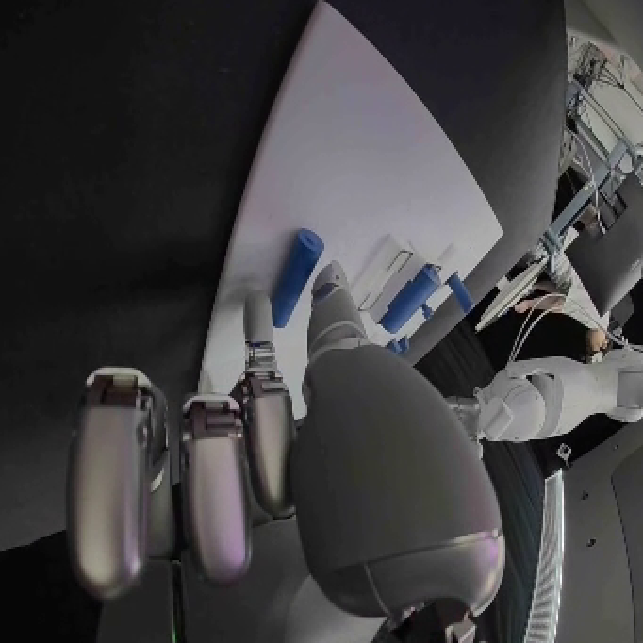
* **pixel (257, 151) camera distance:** 9 cm
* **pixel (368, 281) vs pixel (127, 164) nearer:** Pixel (127, 164)
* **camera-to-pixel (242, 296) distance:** 14 cm
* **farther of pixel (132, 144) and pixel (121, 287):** Pixel (121, 287)
